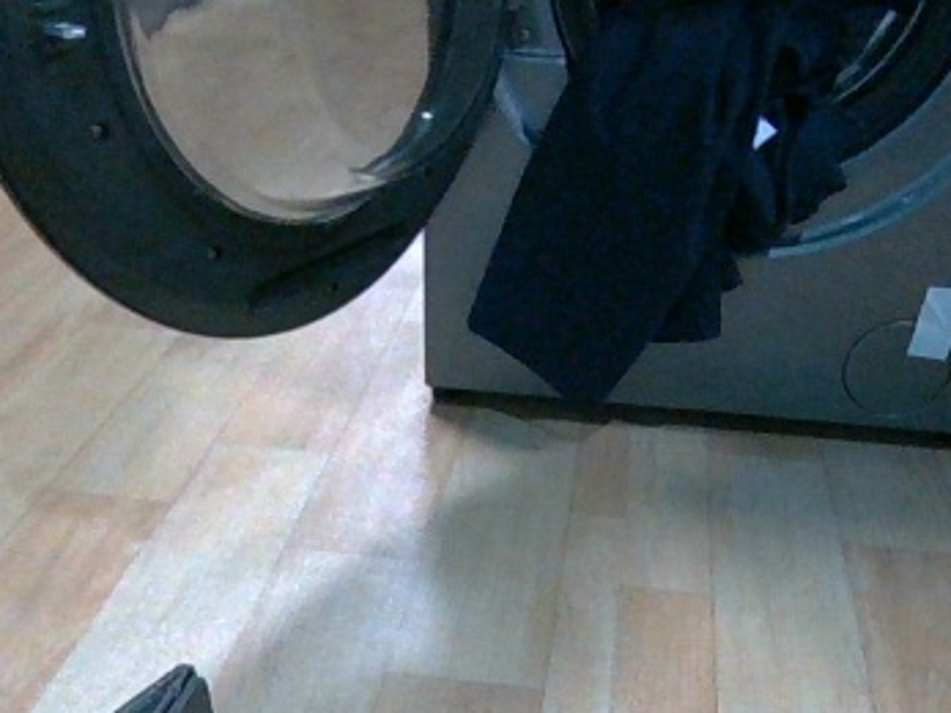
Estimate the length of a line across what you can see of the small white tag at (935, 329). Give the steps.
Real size ≈ 7.4 cm
Edge pixels: (927, 357), (949, 289)
Apparent size = √((949 − 927)² + (357 − 289)²) = 71 px
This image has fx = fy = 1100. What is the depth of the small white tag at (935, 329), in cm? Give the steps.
Distance = focal length × real size ÷ apparent size = 1100 × 7.4 ÷ 71 = 114.6 cm
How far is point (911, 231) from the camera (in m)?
1.086
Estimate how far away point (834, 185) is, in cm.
104.8
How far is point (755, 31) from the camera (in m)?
0.951
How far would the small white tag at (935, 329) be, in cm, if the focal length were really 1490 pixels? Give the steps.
Distance = focal length × real size ÷ apparent size = 1490 × 7.4 ÷ 71 = 155.3 cm
